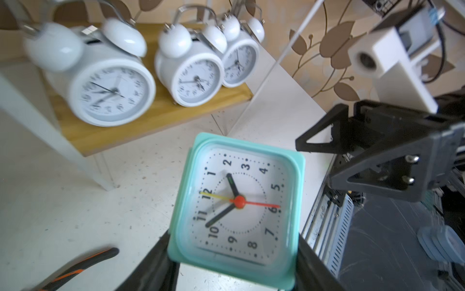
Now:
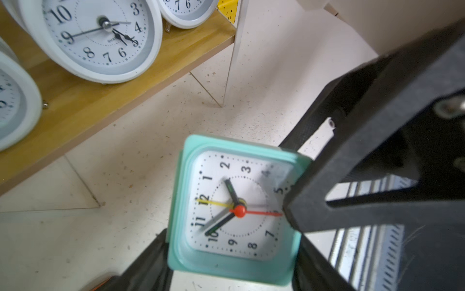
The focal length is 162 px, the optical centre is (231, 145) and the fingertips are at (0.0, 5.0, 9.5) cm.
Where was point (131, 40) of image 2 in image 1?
[202, 88]
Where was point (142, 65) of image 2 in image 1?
[202, 101]
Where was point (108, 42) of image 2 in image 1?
[192, 86]
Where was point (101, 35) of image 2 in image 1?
[192, 83]
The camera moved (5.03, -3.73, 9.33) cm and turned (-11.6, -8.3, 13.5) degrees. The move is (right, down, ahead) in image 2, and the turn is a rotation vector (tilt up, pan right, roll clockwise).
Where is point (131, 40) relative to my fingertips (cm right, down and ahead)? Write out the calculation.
In image 1: (202, 88)
Lens distortion: small
Corrected for the turn = (202, 88) rotated by (11.6, 8.3, -13.5) degrees = (207, 56)
Shift in x = 207 - 131 = 76 px
Pixels from centre = 207 - 231 = -24 px
Depth = (focal length * move right - pixels from centre * move ahead) / shift = (162 * 5.03 - (-24) * 9.33) / 76 = (814.86 - (-223.92)) / 76 = 1038.78 / 76 = 13.7 cm
Right of the camera ≈ -8.5 cm
Down from the camera ≈ -8.3 cm
Offset = (right, down, depth) - fingertips = (-8.5, -8.3, 13.7) - (0.0, 5.0, 9.5) = (-8.5, -13.3, 4.2) cm
Would closing now pinch that exact spot? no
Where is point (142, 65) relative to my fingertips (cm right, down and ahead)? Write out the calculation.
In image 1: (202, 101)
Lens distortion: small
Corrected for the turn = (202, 101) rotated by (11.6, 8.3, -13.5) degrees = (210, 71)
Shift in x = 210 - 142 = 68 px
Pixels from centre = 210 - 231 = -21 px
Depth = (focal length * move right - pixels from centre * move ahead) / shift = (162 * 5.03 - (-21) * 9.33) / 68 = (814.86 - (-195.93)) / 68 = 1010.79 / 68 = 14.9 cm
Right of the camera ≈ -8.2 cm
Down from the camera ≈ -6.9 cm
Offset = (right, down, depth) - fingertips = (-8.2, -6.9, 14.9) - (0.0, 5.0, 9.5) = (-8.2, -11.9, 5.4) cm
Would closing now pinch that exact spot? no
